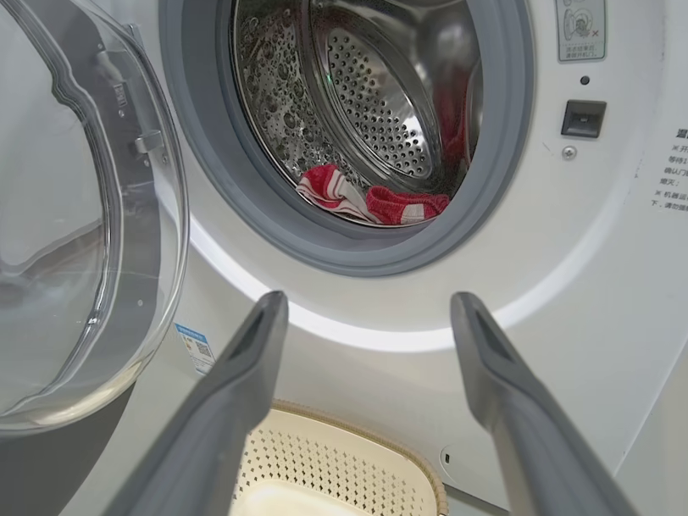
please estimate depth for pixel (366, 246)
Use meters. 0.384 meters.
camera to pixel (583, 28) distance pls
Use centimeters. 21.6 centimeters.
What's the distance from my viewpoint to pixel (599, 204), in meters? 0.254 meters.
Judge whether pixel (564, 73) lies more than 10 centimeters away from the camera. Yes.
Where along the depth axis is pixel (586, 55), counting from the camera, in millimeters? 221 millimeters.
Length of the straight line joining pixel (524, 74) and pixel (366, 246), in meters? 0.193 meters.
